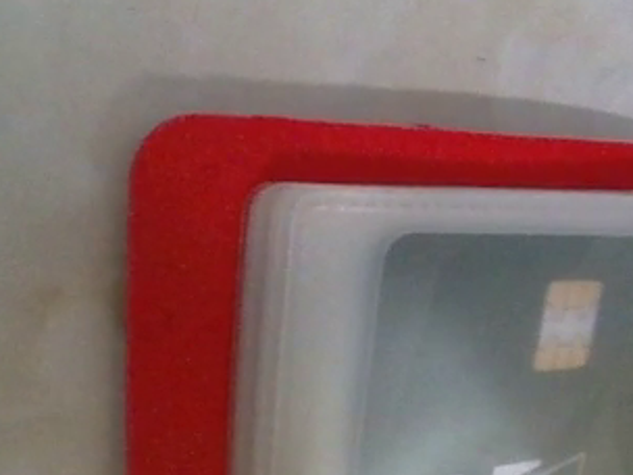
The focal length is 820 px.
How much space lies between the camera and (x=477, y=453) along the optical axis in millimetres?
94

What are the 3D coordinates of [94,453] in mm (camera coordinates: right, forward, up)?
(-22, 81, -22)

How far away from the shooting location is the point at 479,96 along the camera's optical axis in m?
0.10

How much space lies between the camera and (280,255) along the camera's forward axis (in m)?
0.08

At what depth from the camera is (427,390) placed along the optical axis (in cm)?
8.8

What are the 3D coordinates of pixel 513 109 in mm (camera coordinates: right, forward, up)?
(23, 99, 15)

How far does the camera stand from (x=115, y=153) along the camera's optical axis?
77 mm

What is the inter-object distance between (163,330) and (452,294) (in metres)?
0.03

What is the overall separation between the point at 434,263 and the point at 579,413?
33mm

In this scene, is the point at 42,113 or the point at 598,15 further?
the point at 598,15

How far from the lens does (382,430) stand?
8.6cm

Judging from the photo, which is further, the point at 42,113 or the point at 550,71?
the point at 550,71

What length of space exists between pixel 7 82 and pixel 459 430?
59 millimetres

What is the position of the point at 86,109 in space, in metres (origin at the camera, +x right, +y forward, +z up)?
(-0.020, 0.075, 0.011)

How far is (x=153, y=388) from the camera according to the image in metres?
0.08

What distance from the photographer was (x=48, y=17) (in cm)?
7.2

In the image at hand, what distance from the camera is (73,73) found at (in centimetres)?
7.4

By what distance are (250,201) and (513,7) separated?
1.58 inches

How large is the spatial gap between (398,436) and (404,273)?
18 millimetres

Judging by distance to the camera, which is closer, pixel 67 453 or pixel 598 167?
pixel 67 453

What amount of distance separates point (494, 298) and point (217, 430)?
0.110ft
